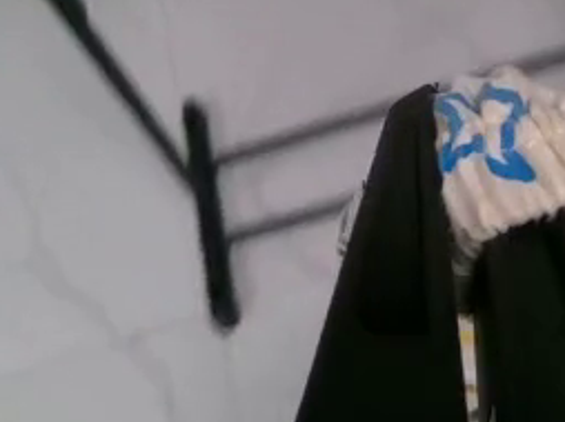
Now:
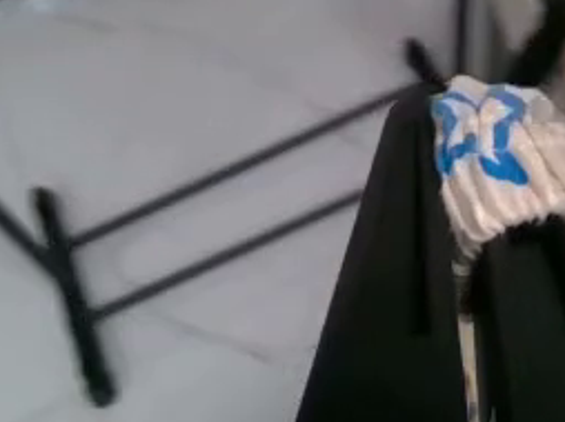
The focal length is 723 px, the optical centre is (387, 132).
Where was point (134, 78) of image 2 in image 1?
[297, 2]
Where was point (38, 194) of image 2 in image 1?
[188, 108]
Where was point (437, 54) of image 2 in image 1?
out of view
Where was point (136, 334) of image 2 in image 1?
[264, 264]
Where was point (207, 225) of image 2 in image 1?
[352, 165]
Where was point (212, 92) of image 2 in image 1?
[374, 25]
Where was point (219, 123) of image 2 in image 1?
[377, 59]
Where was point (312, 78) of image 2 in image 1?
[482, 25]
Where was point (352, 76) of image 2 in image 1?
[526, 28]
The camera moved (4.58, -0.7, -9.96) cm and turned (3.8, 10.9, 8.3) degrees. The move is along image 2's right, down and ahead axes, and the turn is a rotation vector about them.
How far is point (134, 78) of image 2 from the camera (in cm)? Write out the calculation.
In image 1: (297, 2)
Lens distortion: small
Without the rotation = (297, 2) rotated by (-3.8, -10.9, -8.3) degrees = (139, 71)
Disparity in y = 71 - 78 = -7 px, too small to triangulate
Depth by eye ≈ 140.4 cm
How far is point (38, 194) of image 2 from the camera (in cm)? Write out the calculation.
In image 1: (188, 108)
Lens distortion: small
Without the rotation = (188, 108) rotated by (-3.8, -10.9, -8.3) degrees = (32, 198)
Disparity in x = 32 - 38 = -6 px, too small to triangulate
Depth by eye ≈ 121.0 cm
